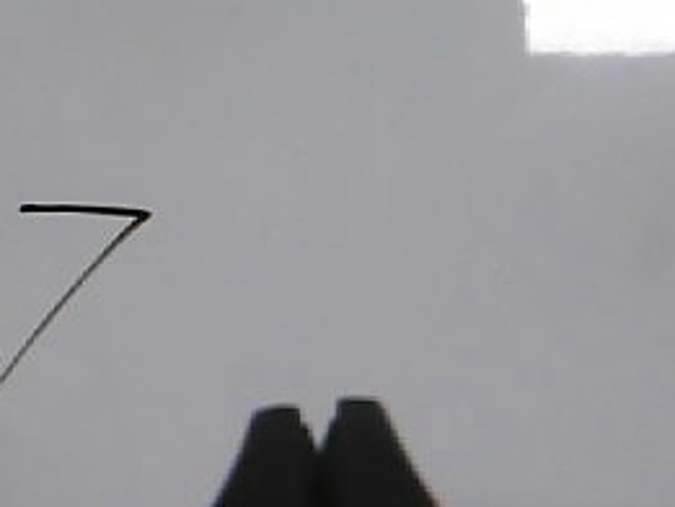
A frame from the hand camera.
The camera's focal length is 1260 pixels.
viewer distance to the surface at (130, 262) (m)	0.39
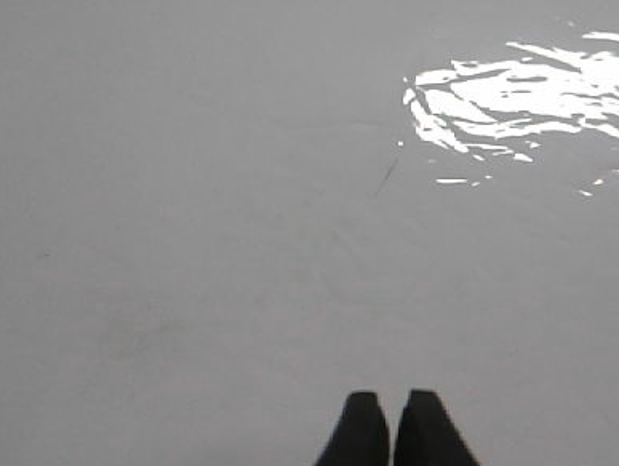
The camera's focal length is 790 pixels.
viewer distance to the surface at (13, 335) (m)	0.28
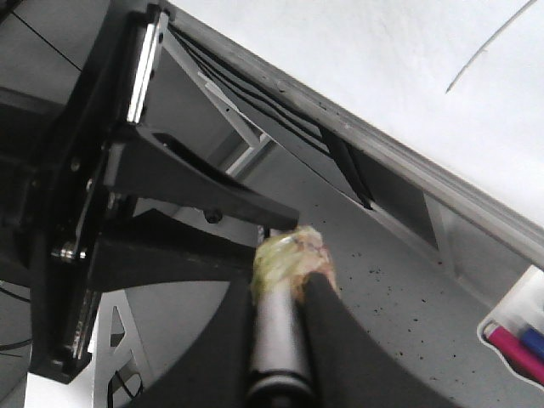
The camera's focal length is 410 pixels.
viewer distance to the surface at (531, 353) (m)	0.32
